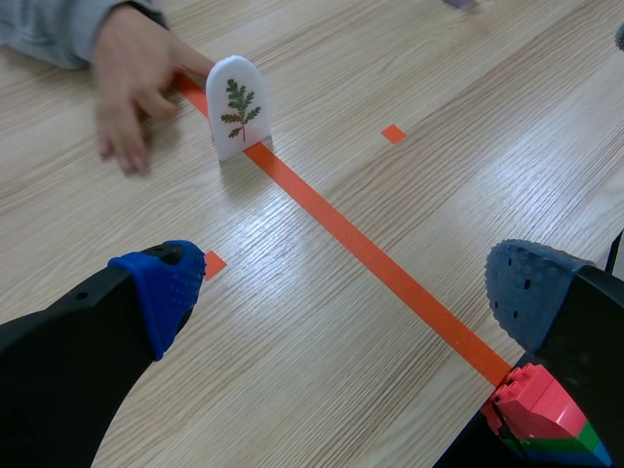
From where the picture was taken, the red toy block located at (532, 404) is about 220 millimeters away.
